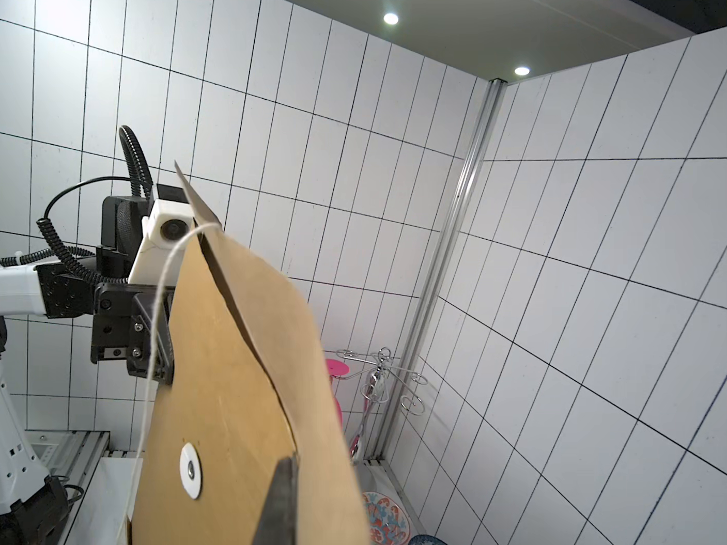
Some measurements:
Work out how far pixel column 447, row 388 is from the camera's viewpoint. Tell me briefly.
Roughly 0.852 meters from the viewpoint.

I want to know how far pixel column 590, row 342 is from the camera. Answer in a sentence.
Its depth is about 0.599 meters.

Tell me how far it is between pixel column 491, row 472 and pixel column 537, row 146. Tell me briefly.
Somewhere around 0.588 meters.

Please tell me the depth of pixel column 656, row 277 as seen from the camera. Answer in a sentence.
The camera is 0.543 meters from pixel column 656, row 277.

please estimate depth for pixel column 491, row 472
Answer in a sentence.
That's 0.706 meters.

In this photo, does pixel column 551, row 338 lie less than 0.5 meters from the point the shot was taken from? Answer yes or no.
no

